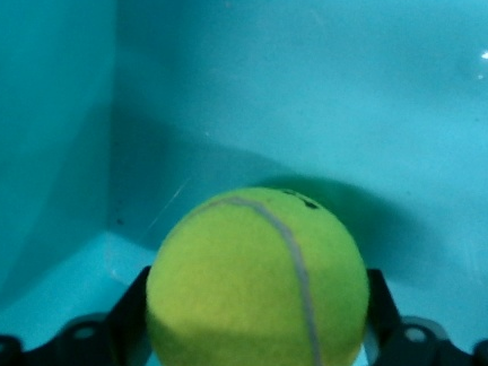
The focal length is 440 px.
How far are the fingers' ends from the tennis ball seen at (256, 289)? Reply in plain English. Around 5.6 cm to the tennis ball seen at (256, 289).
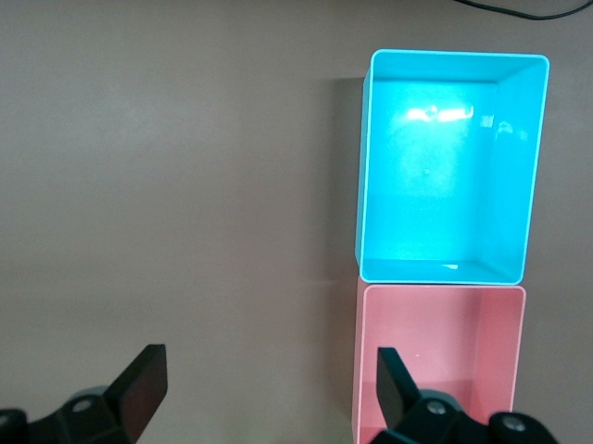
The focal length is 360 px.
How far are the fingers' ends from the blue bin seen at (367, 166)? Reply in plain English. Around 38.0 cm to the blue bin seen at (367, 166).
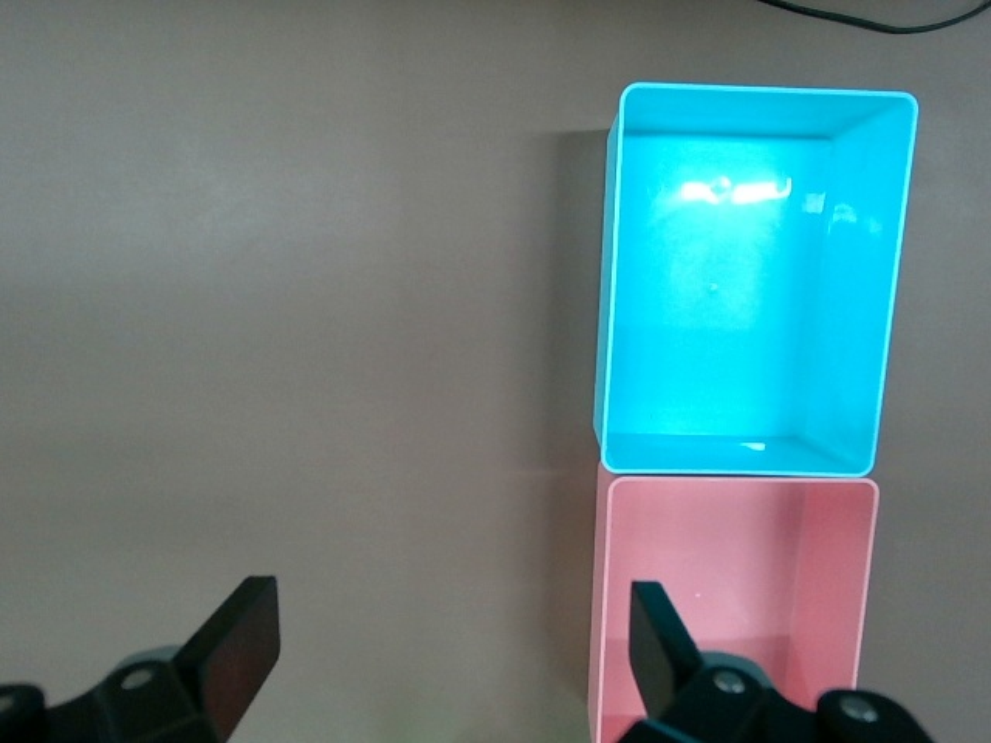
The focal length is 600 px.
How far are the fingers' ends from the blue bin seen at (607, 280)? Reply in plain English. Around 40.0 cm to the blue bin seen at (607, 280).
